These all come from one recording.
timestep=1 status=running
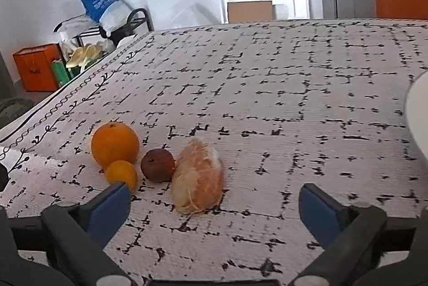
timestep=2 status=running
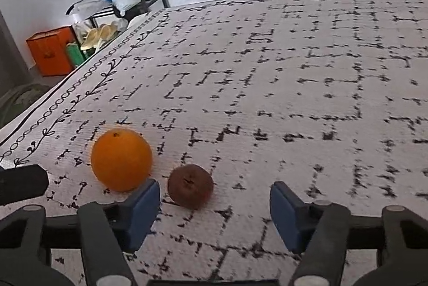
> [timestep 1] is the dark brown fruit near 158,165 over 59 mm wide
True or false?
false
